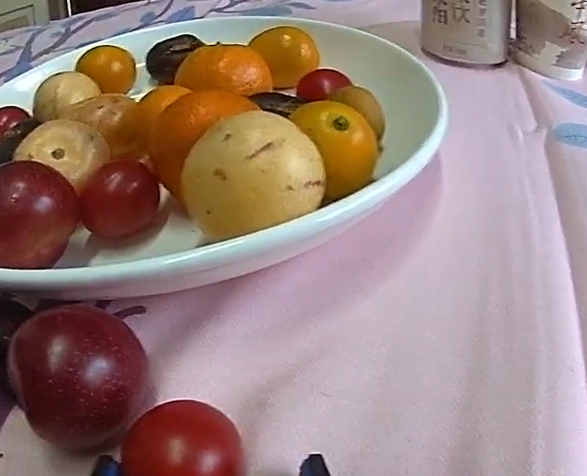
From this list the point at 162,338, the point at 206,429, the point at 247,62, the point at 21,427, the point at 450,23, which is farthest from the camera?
the point at 450,23

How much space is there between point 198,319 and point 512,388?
0.101 metres

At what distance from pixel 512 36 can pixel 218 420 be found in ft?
1.119

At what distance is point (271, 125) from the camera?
0.486 ft

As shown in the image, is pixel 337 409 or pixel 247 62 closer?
pixel 337 409

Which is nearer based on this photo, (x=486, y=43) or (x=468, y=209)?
(x=468, y=209)

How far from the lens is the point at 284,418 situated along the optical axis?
0.135m

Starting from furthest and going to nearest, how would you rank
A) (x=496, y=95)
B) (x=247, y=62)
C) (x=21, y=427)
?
(x=496, y=95), (x=247, y=62), (x=21, y=427)

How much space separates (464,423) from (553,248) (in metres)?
0.090

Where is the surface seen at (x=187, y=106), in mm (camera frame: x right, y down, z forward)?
(-36, -48, 179)

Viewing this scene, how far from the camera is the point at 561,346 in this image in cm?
14.8

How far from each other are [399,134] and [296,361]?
0.118m

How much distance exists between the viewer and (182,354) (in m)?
0.154

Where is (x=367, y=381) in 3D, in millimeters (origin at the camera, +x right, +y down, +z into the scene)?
(22, 41, 144)

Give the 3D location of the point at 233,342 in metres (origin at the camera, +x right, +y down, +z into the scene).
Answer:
(-0.019, 0.032, 0.157)

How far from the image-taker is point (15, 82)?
0.284 m

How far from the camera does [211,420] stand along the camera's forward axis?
115 millimetres

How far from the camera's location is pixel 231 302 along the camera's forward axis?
170 millimetres

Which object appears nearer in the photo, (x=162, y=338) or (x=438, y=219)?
(x=162, y=338)

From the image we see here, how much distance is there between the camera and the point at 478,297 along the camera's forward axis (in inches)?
6.57

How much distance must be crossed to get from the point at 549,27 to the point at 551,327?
24.1cm

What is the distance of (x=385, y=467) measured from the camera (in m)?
0.122

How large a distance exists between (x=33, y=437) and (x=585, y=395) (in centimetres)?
16.8
